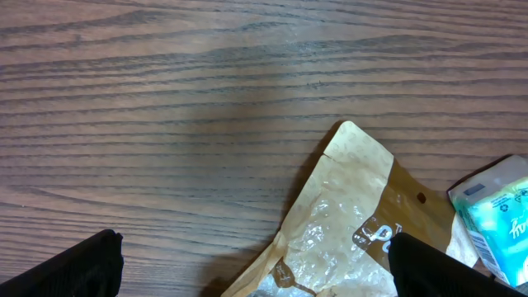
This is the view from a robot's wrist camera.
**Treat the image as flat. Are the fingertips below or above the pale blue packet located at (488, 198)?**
The fingertips appear below the pale blue packet located at (488, 198) in the image.

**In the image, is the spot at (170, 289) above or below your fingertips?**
In the image, the spot at (170, 289) is below the fingertips.

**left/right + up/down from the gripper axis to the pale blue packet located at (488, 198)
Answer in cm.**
The gripper should go 14.1 cm right and 2.6 cm down.

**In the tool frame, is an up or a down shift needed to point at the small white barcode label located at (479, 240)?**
Move the gripper down.

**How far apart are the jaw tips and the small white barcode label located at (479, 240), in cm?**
My estimate: 17.3 cm.

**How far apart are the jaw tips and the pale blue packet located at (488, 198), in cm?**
My estimate: 15.7 cm.

